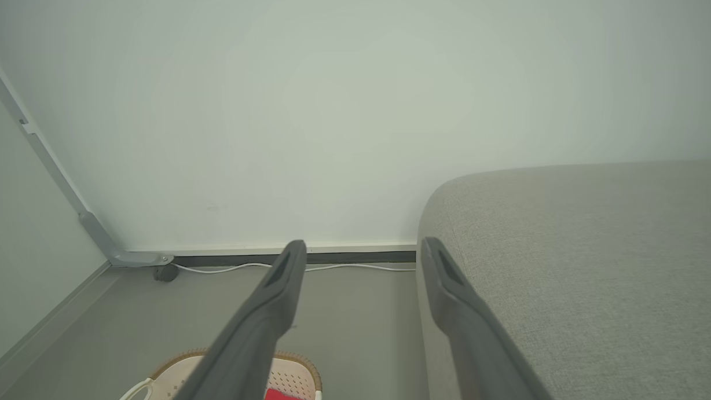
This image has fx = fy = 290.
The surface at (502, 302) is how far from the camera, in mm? It's roughly 277 mm from the lens.
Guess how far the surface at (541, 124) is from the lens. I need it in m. 0.626 m from the camera.
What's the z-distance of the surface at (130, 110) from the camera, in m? Somewhere near 0.694 m.
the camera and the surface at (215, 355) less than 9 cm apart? yes
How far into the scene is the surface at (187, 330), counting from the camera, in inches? 28.4 in from the camera.
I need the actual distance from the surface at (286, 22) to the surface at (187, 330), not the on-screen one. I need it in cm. Best guess: 76.7 cm.
